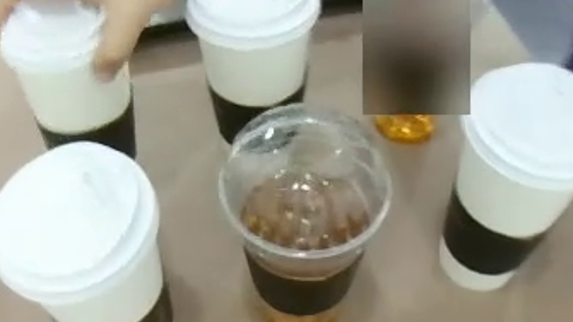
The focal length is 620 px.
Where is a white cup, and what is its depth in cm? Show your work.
Pixel: (255, 5)
Opposite edges: (203, 58), (314, 24)
Size in the image = sqrt((314 - 203)^2 + (58 - 24)^2) = 116 px
Real size: about 7.8 cm
Depth = focal length * real size / size in the image = 620 * 7.8 / 116 = 41.7 cm
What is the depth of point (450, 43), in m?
0.444
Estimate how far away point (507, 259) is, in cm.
40.6
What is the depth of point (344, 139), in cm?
31.1
